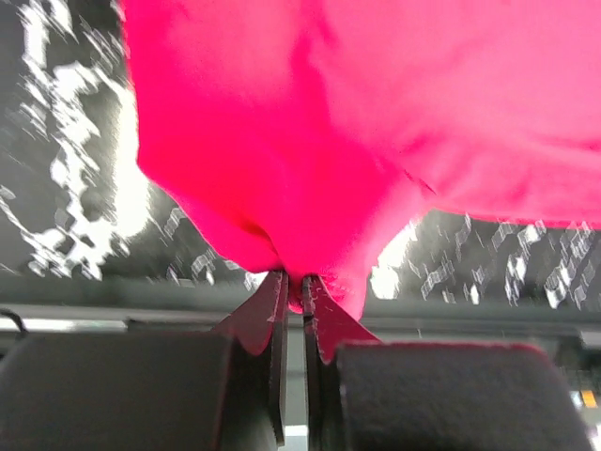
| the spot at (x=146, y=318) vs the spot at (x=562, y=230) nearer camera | spot at (x=146, y=318) |
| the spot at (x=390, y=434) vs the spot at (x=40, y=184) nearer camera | spot at (x=390, y=434) |
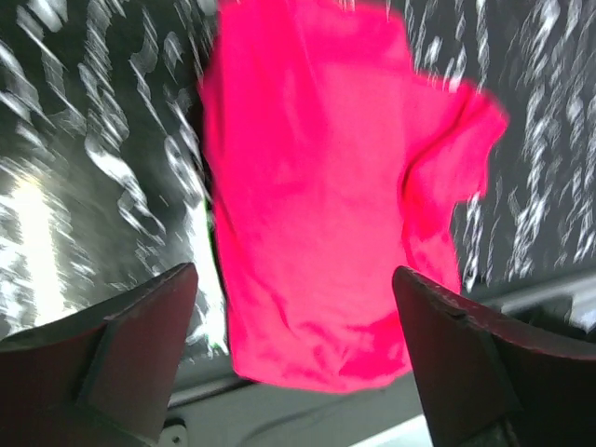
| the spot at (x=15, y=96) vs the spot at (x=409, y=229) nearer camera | spot at (x=15, y=96) |
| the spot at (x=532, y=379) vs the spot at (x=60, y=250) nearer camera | spot at (x=532, y=379) |
